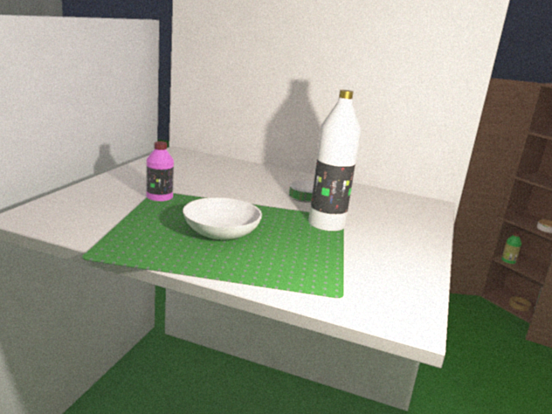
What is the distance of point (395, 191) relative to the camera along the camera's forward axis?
1482 mm

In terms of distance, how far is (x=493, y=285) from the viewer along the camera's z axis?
2540mm

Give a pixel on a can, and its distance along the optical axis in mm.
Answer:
(301, 190), 1308 mm

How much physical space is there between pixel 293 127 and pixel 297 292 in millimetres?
754

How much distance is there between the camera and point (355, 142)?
1100 millimetres

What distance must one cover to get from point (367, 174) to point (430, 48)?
38.7cm

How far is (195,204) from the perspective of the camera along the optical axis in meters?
1.117

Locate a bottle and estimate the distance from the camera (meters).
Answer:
(159, 173), 1.200 meters

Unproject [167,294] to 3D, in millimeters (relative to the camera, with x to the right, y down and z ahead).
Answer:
(-411, 332, 1912)

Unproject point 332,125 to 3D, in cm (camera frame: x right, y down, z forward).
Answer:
(12.1, -17.5, 108.4)

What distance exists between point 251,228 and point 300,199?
30.5 centimetres

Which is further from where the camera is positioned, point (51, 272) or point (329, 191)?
point (51, 272)

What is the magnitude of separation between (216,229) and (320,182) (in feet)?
0.896

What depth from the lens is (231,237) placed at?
3.369 feet

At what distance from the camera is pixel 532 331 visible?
216.3 cm

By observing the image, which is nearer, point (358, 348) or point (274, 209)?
point (274, 209)

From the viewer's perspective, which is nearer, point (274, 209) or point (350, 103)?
point (350, 103)

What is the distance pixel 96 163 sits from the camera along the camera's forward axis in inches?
57.29

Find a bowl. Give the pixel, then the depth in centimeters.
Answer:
[222, 217], 114.2 centimeters

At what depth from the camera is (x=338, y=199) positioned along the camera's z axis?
1135 mm
